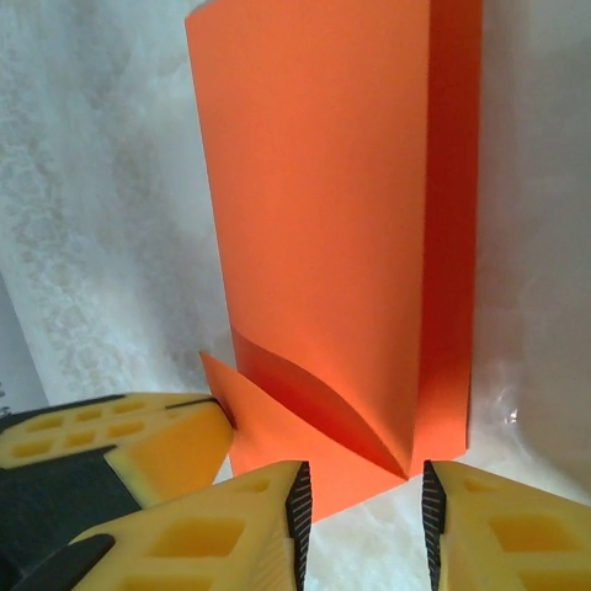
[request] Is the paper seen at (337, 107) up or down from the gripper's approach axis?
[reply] up
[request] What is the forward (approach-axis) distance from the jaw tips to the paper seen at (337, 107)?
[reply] about 0.035 m
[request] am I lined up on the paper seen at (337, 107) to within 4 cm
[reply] no
